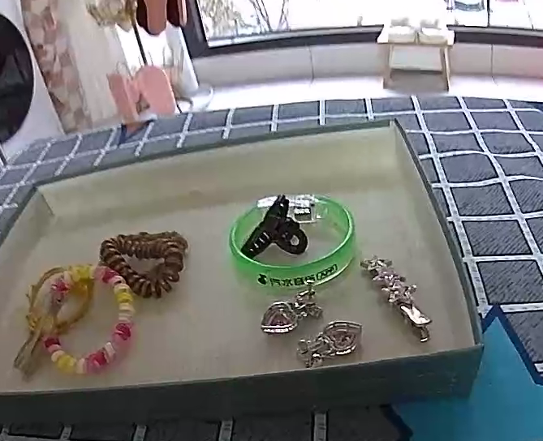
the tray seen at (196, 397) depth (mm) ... 200
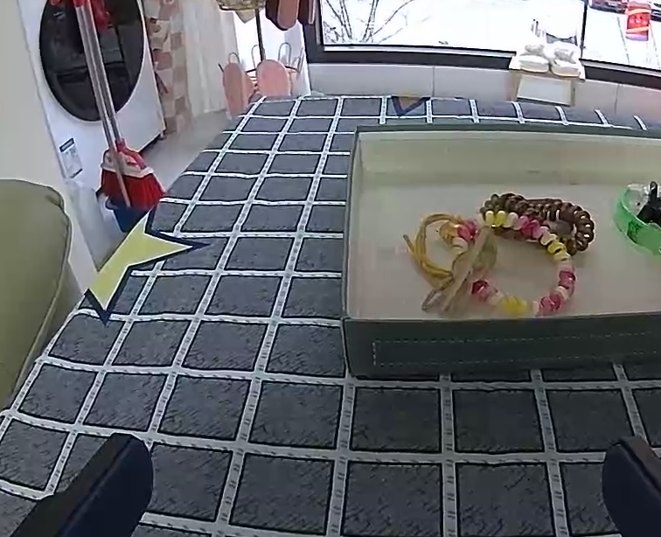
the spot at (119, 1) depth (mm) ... 1498
